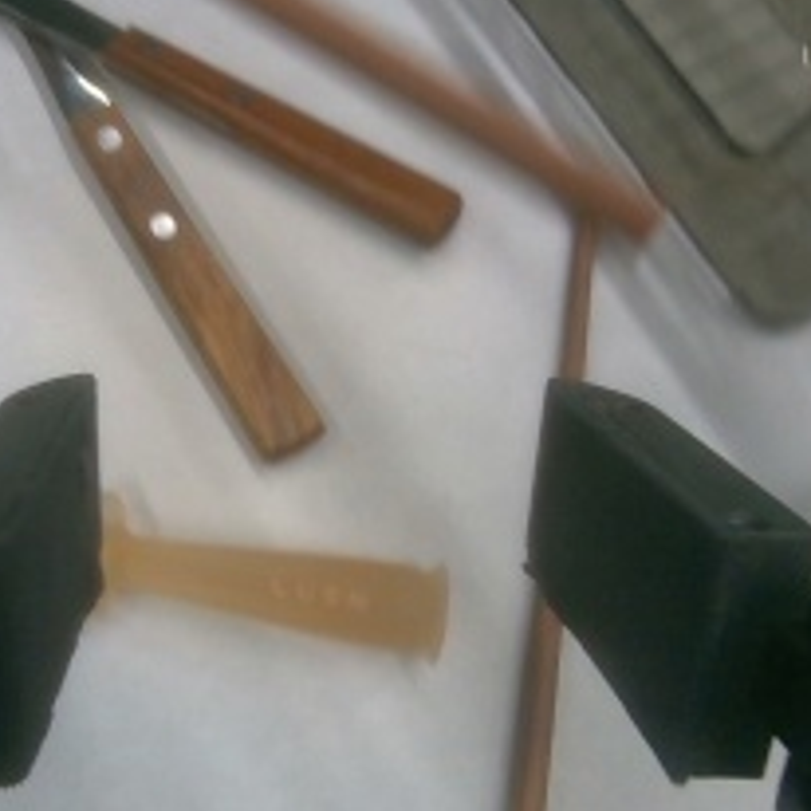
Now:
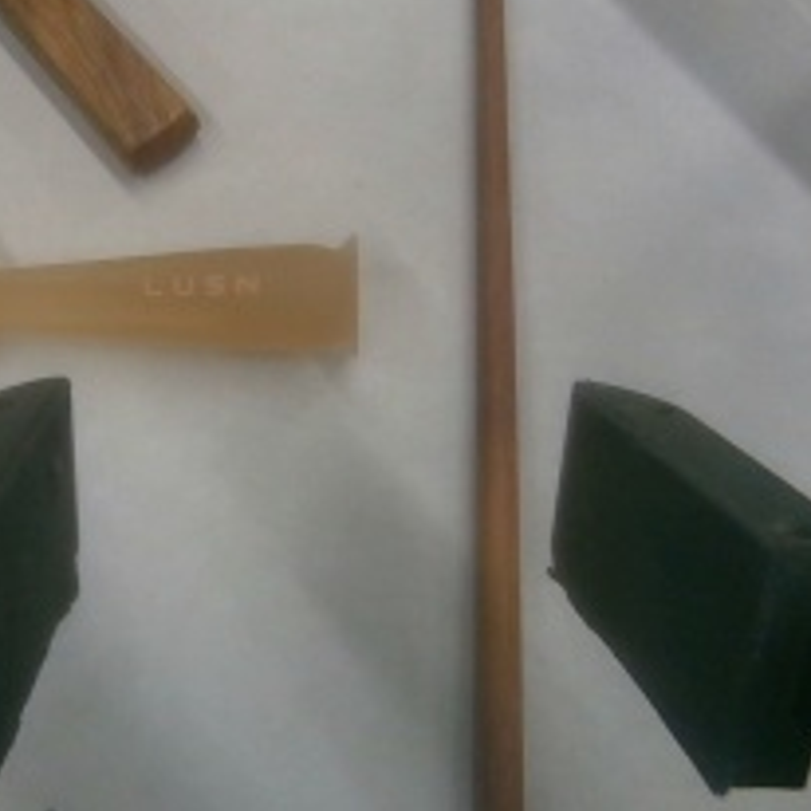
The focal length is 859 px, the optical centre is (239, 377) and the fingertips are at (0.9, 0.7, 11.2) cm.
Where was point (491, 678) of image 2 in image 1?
out of view
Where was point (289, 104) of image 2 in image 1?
[399, 420]
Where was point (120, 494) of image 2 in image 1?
[219, 739]
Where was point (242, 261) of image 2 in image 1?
[352, 575]
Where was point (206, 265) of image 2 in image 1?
[324, 575]
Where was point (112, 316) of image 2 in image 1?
[240, 602]
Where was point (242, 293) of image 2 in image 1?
[351, 607]
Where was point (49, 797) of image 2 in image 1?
out of view
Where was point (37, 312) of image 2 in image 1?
[177, 583]
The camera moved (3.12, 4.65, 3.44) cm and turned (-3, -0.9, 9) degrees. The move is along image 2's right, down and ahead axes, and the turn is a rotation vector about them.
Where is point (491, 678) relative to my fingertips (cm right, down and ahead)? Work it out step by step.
In image 1: out of view, so can't triangulate
Depth by eye ≈ 13.9 cm
Right of the camera = (x - centre x) × depth / focal length = (491 - 239) × 13.9 / 859 = 4.1 cm
Down from the camera = (y - centre y) × depth / focal length = (678 - 377) × 13.9 / 859 = 4.9 cm
From the fingertips = (right, down, depth) - fingertips = (4.1, 4.9, 13.9) - (0.9, 0.7, 11.2) = (3.2, 4.2, 2.7) cm
Would the fingertips close on that exact spot? no
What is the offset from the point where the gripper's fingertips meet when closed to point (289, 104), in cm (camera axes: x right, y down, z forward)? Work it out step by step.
In image 1: (399, 420)
Lens distortion: small
Corrected for the turn = (399, 420) rotated by (3, 0.9, -9) degrees = (414, 349)
Shift in y = 349 - 104 = 245 px
Pixels from centre = 349 - 377 = -28 px
Depth = (focal length × move down - pixels from centre × move ahead) / shift = (859 × 4.65 - (-28) × 3.44) / 245 = (3994.35 - (-96.32)) / 245 = 4090.67 / 245 = 16.7 cm
Right of the camera = (x - centre x) × depth / focal length = (289 - 239) × 16.7 / 859 = 1.0 cm
Down from the camera = (y - centre y) × depth / focal length = (104 - 377) × 16.7 / 859 = -5.3 cm
From the fingertips = (right, down, depth) - fingertips = (1.0, -5.3, 16.7) - (0.9, 0.7, 11.2) = (0.1, -6.0, 5.5) cm
Would the fingertips close on that exact spot? no
